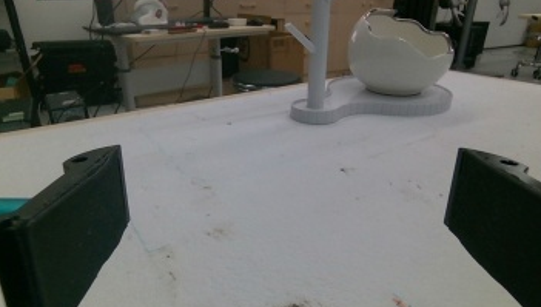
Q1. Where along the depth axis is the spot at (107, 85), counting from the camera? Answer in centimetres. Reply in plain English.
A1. Measured from the camera, the spot at (107, 85) is 235.7 cm away.

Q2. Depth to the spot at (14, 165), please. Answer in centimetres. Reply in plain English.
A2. The distance from the camera to the spot at (14, 165) is 27.6 cm.

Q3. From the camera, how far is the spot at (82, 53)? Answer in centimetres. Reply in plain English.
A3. From the viewpoint of this photo, the spot at (82, 53) is 222.6 cm away.

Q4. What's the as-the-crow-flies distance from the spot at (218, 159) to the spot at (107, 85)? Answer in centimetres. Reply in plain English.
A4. Taking depth into account, the spot at (218, 159) and the spot at (107, 85) are 241.2 cm apart.

